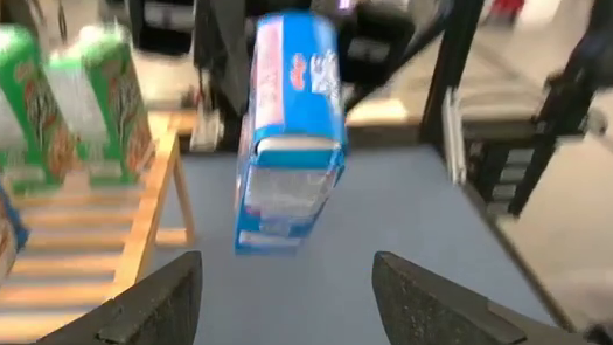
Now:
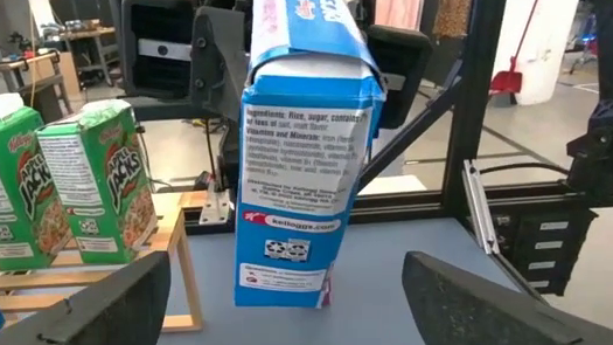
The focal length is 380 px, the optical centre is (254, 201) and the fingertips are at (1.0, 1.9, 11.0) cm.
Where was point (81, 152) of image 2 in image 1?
[86, 85]
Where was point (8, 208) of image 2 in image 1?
[20, 134]
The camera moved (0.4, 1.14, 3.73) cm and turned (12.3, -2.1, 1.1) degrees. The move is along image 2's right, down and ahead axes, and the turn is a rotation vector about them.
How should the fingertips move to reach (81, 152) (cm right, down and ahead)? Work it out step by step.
Same point in image 1: (86, 85)
Lens distortion: small
Corrected for the turn = (86, 85) rotated by (-12.3, 2.1, -1.1) degrees = (107, 174)
Disparity in x = 107 − 81 = 26 px
Pixels from centre = 107 − 254 = -147 px
Depth = (focal length × move right − pixels from centre × move ahead) / disparity = (380 × 0.4 − (-147) × 3.73) / 26 = (152 − (-548.31)) / 26 = 700.31 / 26 = 26.9 cm
Right of the camera ≈ -12.4 cm
Down from the camera ≈ -3.5 cm
From the fingertips = (right, down, depth) − fingertips = (-12.4, -3.5, 26.9) − (1.0, 1.9, 11.0) = (-13.4, -5.4, 15.9) cm
Between the fingers? no
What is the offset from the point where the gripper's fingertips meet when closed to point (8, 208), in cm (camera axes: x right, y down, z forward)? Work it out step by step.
Same point in image 1: (20, 134)
Lens distortion: small
Corrected for the turn = (20, 134) rotated by (-12.3, 2.1, -1.1) degrees = (41, 221)
Disparity in x = 41 − 8 = 33 px
Pixels from centre = 41 − 254 = -213 px
Depth = (focal length × move right − pixels from centre × move ahead) / disparity = (380 × 0.4 − (-213) × 3.73) / 33 = (152 − (-794.49)) / 33 = 946.49 / 33 = 28.7 cm
Right of the camera ≈ -18.8 cm
Down from the camera ≈ 0.6 cm
From the fingertips = (right, down, depth) − fingertips = (-18.8, 0.6, 28.7) − (1.0, 1.9, 11.0) = (-19.8, -1.3, 17.7) cm
Between the fingers? no
